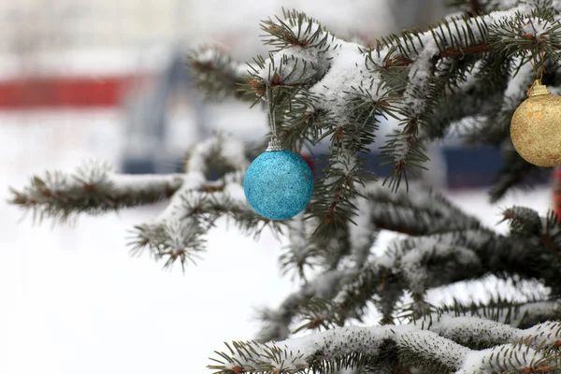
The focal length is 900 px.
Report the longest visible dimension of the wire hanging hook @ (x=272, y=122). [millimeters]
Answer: 56 mm.
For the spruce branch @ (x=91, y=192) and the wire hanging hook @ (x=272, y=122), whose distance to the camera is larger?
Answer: The spruce branch.
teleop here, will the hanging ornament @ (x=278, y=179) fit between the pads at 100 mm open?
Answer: Yes.
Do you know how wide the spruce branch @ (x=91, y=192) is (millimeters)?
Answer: 55 mm.
